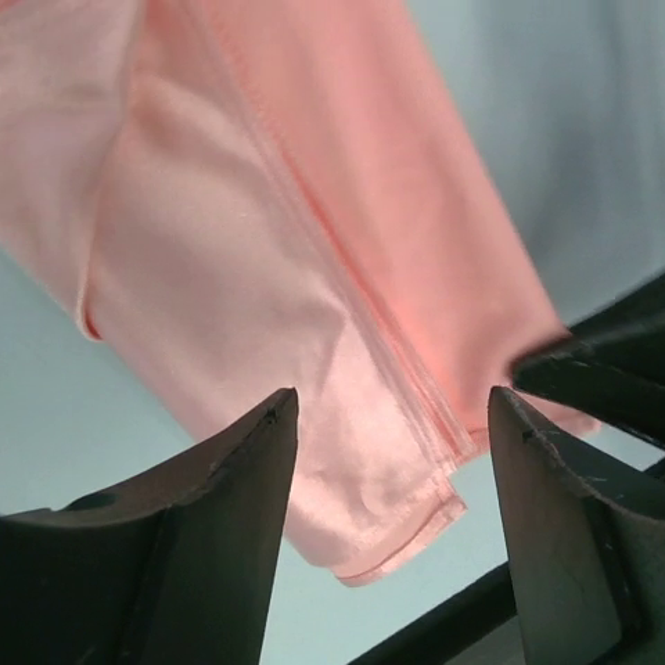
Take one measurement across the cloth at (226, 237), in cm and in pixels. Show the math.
Actual size ≈ 15.5 cm
Opposite edges: (111, 346), (426, 50)
Apparent size = √((426 - 111)² + (346 - 50)²) = 432 px
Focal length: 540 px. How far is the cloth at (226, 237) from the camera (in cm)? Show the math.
Distance from the camera = focal length × actual size / apparent size = 540 × 15.5 / 432 = 19.4 cm
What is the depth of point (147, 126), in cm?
17.2
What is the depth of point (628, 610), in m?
0.062
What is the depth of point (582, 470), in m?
0.091
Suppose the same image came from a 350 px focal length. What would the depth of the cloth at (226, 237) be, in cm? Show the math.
Distance from the camera = focal length × actual size / apparent size = 350 × 15.5 / 432 = 12.6 cm
